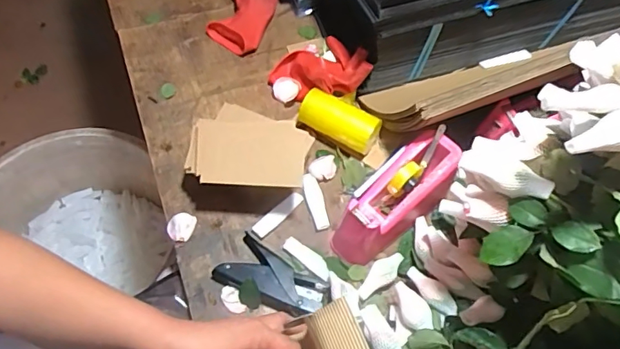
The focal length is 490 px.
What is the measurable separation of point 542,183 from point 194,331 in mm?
355

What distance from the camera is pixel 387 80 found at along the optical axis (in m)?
0.827

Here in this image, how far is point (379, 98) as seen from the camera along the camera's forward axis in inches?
33.24

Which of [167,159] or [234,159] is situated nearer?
[234,159]

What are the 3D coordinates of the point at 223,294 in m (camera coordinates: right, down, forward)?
(-0.117, 0.163, 0.668)

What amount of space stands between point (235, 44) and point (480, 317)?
0.607 metres

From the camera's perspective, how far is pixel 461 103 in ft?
2.110

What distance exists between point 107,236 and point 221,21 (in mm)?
814

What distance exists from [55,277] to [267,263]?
28.6cm

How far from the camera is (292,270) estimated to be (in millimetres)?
676

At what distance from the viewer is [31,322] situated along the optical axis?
16.65 inches

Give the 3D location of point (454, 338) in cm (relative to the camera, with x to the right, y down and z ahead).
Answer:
(16.5, 18.8, 56.5)

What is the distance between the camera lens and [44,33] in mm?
2051

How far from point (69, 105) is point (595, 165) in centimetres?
187.7

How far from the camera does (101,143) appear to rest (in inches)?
53.17

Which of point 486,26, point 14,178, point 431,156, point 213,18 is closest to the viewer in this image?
point 431,156

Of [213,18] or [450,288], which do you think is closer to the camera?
[450,288]

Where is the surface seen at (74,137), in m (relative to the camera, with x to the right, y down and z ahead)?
(-0.634, -0.100, 1.327)

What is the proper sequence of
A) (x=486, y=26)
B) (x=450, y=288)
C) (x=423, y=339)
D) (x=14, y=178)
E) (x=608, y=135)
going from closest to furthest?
(x=608, y=135)
(x=423, y=339)
(x=450, y=288)
(x=486, y=26)
(x=14, y=178)

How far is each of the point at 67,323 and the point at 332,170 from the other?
1.434 feet

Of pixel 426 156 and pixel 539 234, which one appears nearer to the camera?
pixel 539 234

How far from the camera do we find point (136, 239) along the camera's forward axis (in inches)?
56.66

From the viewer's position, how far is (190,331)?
18.28 inches
